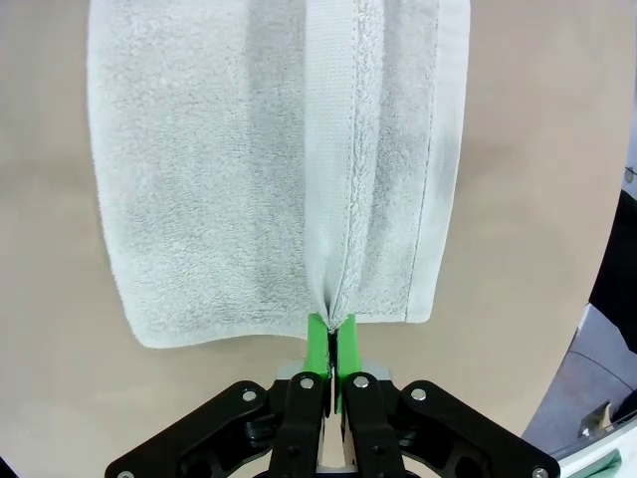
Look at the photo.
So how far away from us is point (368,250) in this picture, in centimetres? approximately 18.4 cm
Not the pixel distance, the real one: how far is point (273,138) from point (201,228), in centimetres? approximately 5.5 cm
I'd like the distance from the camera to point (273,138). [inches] approximately 6.2 in
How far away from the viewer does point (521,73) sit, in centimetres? approximately 15.4 cm
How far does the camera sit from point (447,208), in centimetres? approximately 18.0 cm
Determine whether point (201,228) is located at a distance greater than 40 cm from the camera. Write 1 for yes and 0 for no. 0
